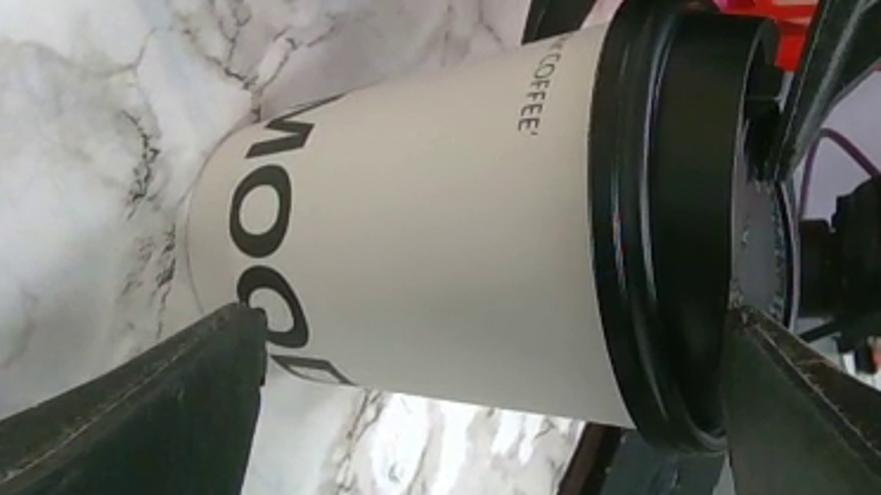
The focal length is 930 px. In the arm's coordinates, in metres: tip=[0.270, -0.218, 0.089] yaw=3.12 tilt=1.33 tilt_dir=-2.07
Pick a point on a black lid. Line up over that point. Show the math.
Black lid: at (687, 228)
Spot straight below the gripper: (127, 339)
Error right in the picture ≈ 0.011 m
Error up in the picture ≈ 0.016 m
Picture right, in the arm's axes = (cos(yaw), sin(yaw)) = (cos(3.12), sin(3.12)) = (-1.000, 0.022)
Picture up, in the arm's axes = (-sin(yaw), cos(yaw)) = (-0.022, -1.000)
Move = error right * picture right + error up * picture up = 0.011 * (-1.000, 0.022) + 0.016 * (-0.022, -1.000) = (-0.011, -0.016) m
Goal = tip + move = (0.270, -0.218) + (-0.011, -0.016) = (0.259, -0.234) m
Distance to move = sqrt((-0.011)^2 + (-0.016)^2) = 0.019 m
Lined up before moving (within 0.02 m)? 0.019 < 0.02, so yes
